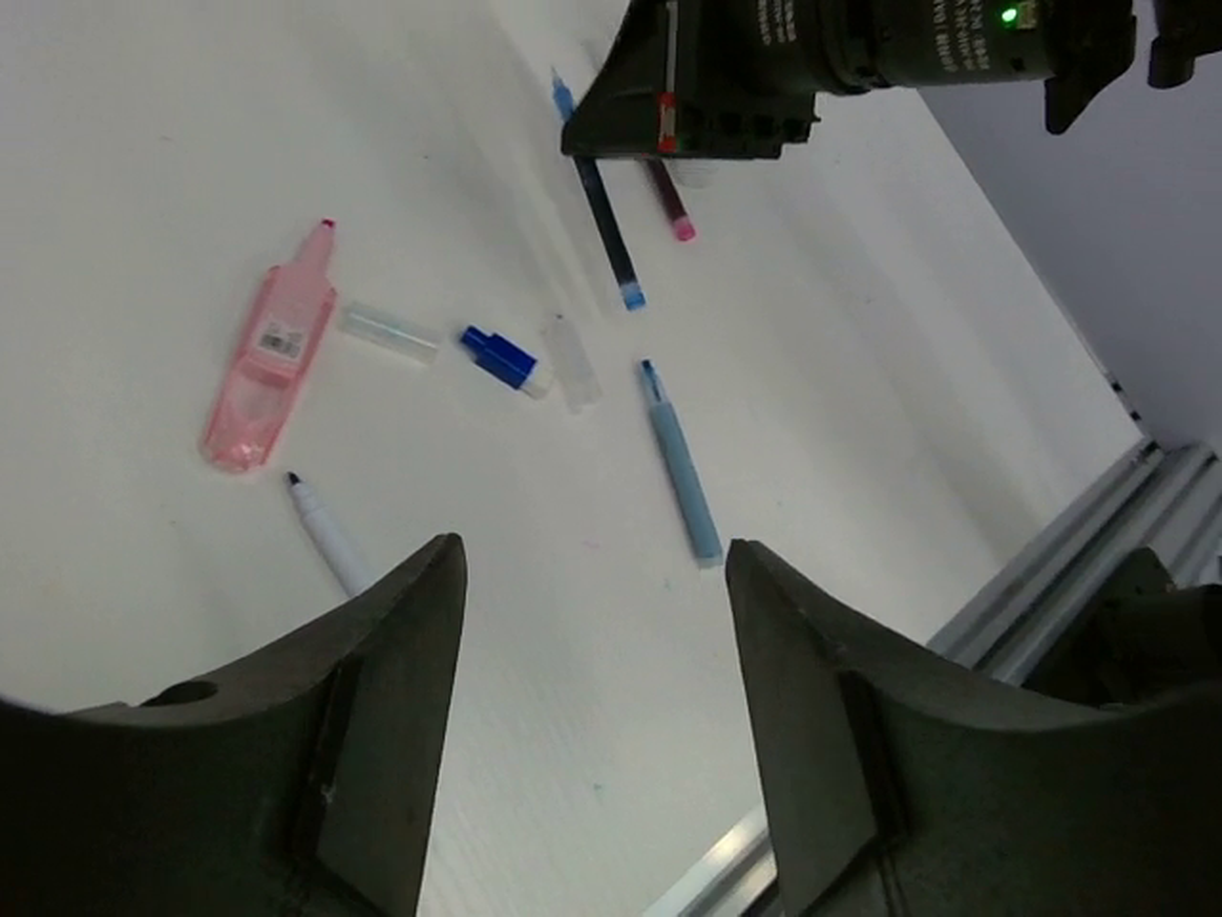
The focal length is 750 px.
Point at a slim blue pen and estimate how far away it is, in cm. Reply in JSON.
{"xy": [701, 533], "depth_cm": 33.9}
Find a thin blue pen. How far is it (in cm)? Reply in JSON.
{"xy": [592, 180], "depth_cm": 34.9}
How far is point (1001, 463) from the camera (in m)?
0.493
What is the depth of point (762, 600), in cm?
12.3
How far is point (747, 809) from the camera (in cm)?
30.6
